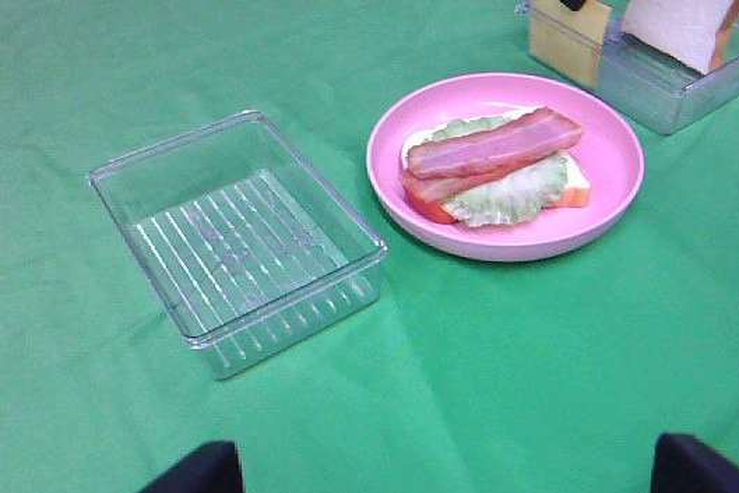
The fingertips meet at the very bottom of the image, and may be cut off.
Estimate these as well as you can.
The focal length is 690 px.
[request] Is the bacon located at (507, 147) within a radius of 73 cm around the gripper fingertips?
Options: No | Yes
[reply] Yes
